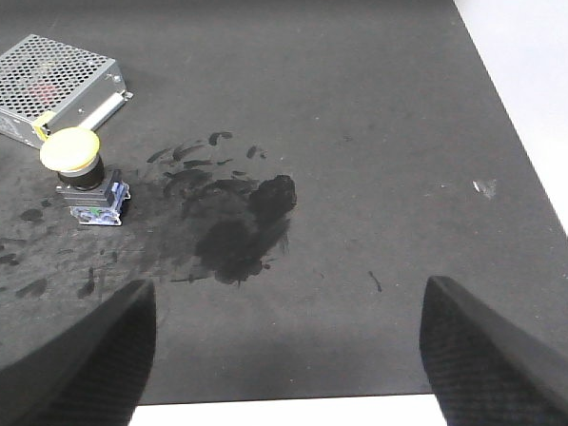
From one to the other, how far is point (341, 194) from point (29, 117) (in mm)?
268

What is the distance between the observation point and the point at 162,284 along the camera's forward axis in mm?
342

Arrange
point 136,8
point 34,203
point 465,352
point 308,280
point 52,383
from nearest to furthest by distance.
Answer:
point 52,383 → point 465,352 → point 308,280 → point 34,203 → point 136,8

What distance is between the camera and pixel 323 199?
1.250 feet

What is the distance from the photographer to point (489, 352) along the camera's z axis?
8.7 cm

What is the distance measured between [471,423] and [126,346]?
71mm

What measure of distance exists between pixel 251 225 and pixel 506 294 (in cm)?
18.8

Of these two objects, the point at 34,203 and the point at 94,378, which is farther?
the point at 34,203

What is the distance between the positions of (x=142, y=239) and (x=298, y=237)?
0.12m

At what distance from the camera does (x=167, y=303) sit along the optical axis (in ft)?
1.09

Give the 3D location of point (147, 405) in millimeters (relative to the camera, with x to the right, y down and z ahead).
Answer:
(-83, 118, 296)

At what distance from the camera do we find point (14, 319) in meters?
0.33

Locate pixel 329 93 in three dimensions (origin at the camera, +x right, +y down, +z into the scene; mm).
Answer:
(45, -117, 458)

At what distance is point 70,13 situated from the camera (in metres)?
0.56

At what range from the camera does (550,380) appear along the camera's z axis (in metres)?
0.07

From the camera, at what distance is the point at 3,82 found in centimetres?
42.8

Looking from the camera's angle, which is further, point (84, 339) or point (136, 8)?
point (136, 8)

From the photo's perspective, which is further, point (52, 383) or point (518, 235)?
point (518, 235)

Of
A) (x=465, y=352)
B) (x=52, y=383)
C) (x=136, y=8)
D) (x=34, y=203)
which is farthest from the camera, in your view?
(x=136, y=8)

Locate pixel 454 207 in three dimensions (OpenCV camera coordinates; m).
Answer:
(0.134, -0.004, 0.370)

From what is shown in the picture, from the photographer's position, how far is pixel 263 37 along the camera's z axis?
52.0 centimetres

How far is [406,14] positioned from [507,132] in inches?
8.03

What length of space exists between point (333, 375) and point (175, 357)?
10.2cm
